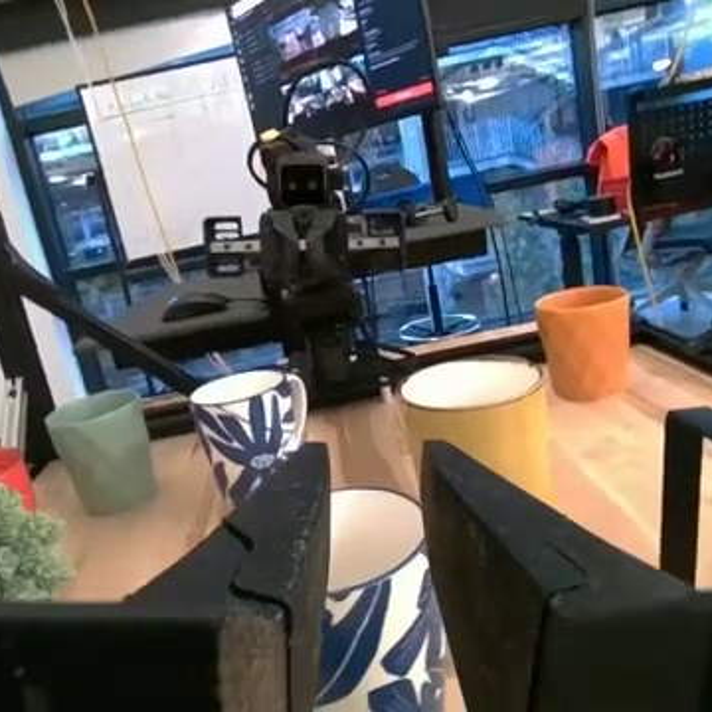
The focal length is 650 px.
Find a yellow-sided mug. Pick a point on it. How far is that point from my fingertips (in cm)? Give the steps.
Where the fingertips would meet: at (379, 466), depth ≈ 10.9 cm
Yellow-sided mug: at (455, 418), depth ≈ 37.6 cm
Ahead = object depth - fingertip depth = 37.6 - 10.9 = 26.7 cm
Right of the fingertips ≈ 7.1 cm
Down from the fingertips ≈ 1.7 cm
Total distance = √(ahead² + right² + down²) = √(26.7² + 7.1² + 1.7²) = 27.7 cm
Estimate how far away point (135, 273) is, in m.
3.50
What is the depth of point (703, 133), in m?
2.19
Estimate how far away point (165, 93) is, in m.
3.16
